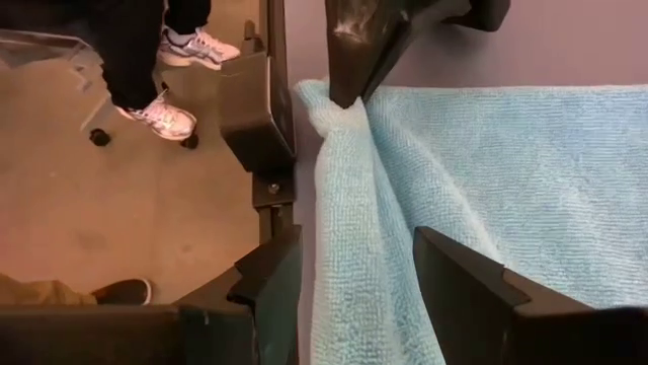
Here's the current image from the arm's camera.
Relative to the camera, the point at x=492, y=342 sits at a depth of 6.3cm.
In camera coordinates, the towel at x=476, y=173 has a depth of 18.2cm.
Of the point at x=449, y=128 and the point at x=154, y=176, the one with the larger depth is the point at x=154, y=176.
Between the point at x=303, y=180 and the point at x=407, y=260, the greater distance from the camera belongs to the point at x=303, y=180.
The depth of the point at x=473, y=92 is 20.6cm.
